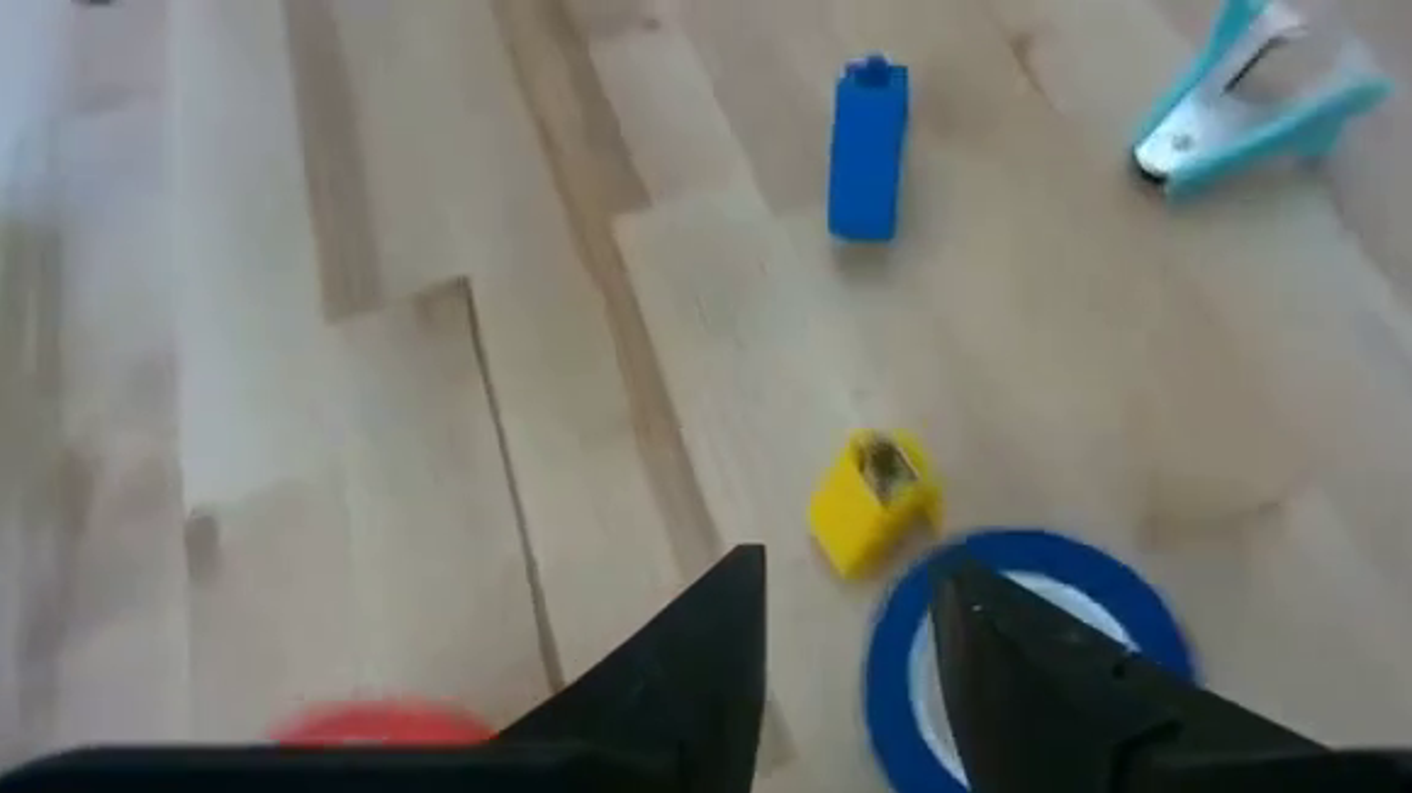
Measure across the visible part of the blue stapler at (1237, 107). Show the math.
Real span ≈ 3.9 cm
Edges: (1187, 70), (1306, 159)
Apparent span = √((1306 − 1187)² + (159 − 70)²) = 149 px
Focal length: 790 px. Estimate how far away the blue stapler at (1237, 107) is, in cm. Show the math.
Depth = focal length × real span / apparent span = 790 × 3.9 / 149 = 20.7 cm
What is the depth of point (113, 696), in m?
0.19
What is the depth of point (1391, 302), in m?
0.19
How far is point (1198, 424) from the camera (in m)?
0.18
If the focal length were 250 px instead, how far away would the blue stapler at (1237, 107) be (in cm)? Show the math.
Depth = focal length × real span / apparent span = 250 × 3.9 / 149 = 6.5 cm
